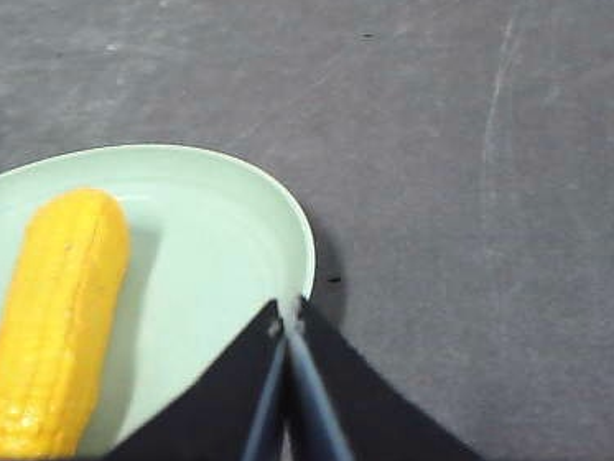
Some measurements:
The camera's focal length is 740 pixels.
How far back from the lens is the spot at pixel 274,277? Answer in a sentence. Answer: The distance between the lens and the spot at pixel 274,277 is 30.8 centimetres.
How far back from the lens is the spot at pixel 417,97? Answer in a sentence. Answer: The distance between the lens and the spot at pixel 417,97 is 42.4 centimetres.
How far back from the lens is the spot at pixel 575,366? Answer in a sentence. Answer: The distance between the lens and the spot at pixel 575,366 is 26.7 centimetres.
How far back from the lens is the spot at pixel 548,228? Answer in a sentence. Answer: The distance between the lens and the spot at pixel 548,228 is 32.4 centimetres.
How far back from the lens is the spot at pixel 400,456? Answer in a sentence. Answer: The distance between the lens and the spot at pixel 400,456 is 8.2 centimetres.
